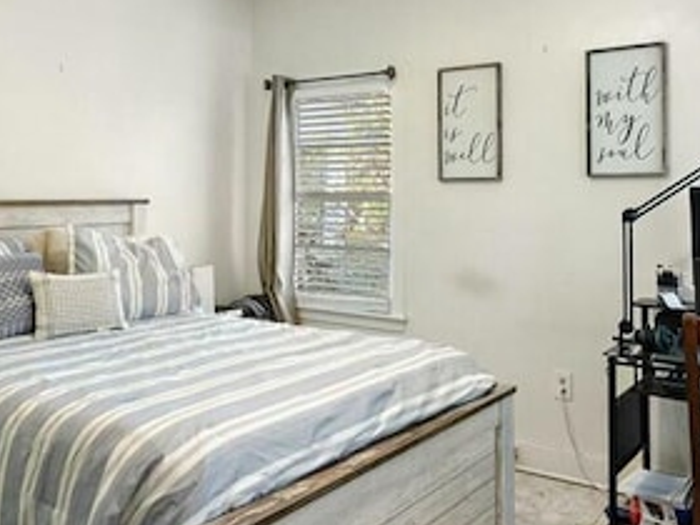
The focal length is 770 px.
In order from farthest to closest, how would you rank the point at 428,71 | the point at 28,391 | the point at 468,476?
1. the point at 428,71
2. the point at 468,476
3. the point at 28,391

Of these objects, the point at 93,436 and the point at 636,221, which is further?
the point at 636,221

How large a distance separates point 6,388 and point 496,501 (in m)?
1.69

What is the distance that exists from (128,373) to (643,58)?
8.55 feet

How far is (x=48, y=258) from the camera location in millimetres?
3448

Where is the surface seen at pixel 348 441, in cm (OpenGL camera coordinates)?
(-1, -49, -216)

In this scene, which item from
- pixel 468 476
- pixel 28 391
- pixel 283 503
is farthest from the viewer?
pixel 468 476

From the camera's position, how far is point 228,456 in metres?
1.82

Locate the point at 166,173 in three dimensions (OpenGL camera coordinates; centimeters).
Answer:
(-105, 51, -432)

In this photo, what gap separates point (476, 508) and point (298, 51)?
2.94 m

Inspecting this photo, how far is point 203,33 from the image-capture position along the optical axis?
447cm

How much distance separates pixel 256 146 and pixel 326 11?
950 mm

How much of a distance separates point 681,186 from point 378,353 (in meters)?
1.48

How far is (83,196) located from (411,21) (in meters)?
1.98

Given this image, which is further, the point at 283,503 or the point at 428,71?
the point at 428,71

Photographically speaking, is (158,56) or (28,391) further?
(158,56)

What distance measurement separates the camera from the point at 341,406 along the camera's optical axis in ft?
7.17

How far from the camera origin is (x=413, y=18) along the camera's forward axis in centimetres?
413

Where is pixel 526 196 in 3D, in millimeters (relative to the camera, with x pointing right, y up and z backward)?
(876, 339, -3832)

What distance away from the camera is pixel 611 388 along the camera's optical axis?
119 inches

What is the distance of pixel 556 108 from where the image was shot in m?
3.72

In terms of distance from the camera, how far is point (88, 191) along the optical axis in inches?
153

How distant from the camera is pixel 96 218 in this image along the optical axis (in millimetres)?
3855
